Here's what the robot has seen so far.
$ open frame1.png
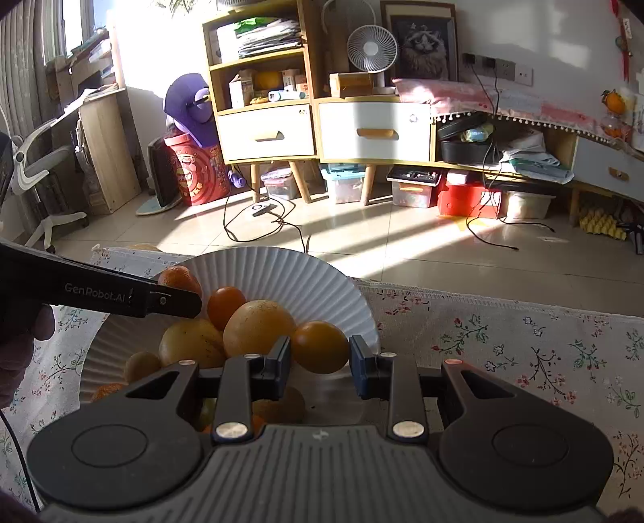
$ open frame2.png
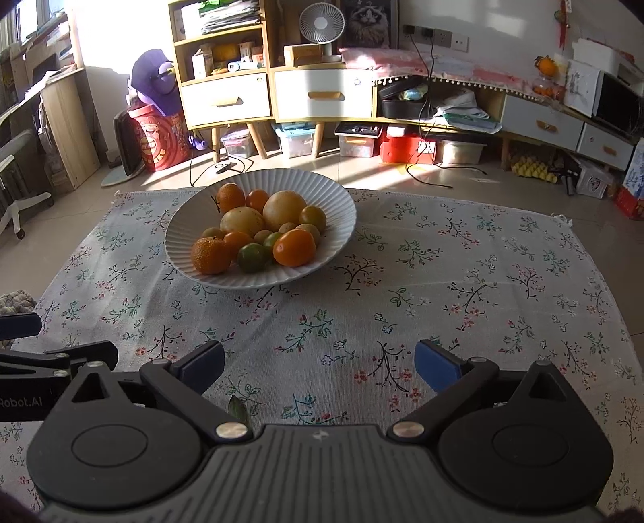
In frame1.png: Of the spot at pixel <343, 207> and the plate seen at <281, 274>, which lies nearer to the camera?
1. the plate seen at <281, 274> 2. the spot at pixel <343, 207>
1. the plate seen at <281, 274>
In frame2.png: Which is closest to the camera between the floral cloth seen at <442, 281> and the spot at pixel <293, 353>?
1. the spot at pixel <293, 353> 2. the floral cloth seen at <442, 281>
1. the spot at pixel <293, 353>
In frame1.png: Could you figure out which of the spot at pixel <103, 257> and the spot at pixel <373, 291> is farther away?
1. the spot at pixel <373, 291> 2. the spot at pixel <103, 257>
2. the spot at pixel <103, 257>
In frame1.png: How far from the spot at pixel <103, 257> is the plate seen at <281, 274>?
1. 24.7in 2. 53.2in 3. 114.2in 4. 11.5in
4. 11.5in
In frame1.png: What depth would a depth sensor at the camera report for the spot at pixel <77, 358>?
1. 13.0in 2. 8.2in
2. 8.2in
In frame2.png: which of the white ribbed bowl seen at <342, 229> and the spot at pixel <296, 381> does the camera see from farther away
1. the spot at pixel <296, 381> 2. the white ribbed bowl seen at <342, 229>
2. the white ribbed bowl seen at <342, 229>
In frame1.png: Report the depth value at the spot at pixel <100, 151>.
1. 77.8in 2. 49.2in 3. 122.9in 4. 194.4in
2. 49.2in
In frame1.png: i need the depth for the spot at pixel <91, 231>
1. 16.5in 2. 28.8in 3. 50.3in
3. 50.3in
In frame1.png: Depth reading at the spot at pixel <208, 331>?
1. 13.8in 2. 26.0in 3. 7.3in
3. 7.3in
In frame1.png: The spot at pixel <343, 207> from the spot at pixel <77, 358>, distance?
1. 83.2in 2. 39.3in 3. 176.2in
2. 39.3in
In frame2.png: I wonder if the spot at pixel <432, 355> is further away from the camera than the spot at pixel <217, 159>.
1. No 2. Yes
1. No
